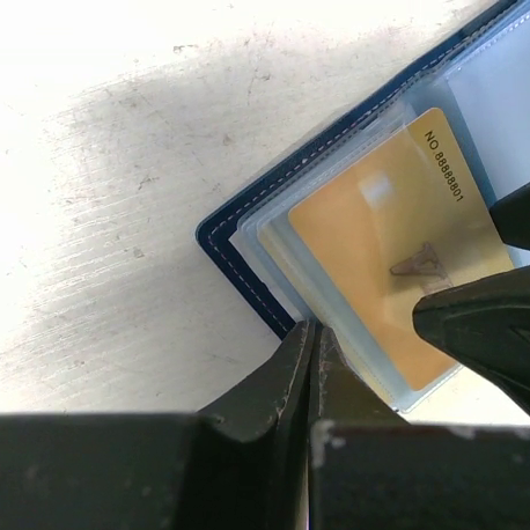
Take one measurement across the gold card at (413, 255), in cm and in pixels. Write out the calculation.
Actual size ≈ 5.4 cm
Opposite edges: (349, 303), (484, 205)
Size in the image = √((484 - 349)² + (303 - 205)²) = 167 px
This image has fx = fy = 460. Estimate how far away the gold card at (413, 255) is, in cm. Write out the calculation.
Distance = focal length × actual size / size in the image = 460 × 5.4 / 167 = 14.9 cm
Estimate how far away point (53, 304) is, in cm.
12.1
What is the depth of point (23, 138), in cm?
10.7
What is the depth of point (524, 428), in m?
0.033
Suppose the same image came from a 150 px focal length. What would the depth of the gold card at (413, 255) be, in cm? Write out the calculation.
Distance = focal length × actual size / size in the image = 150 × 5.4 / 167 = 4.9 cm
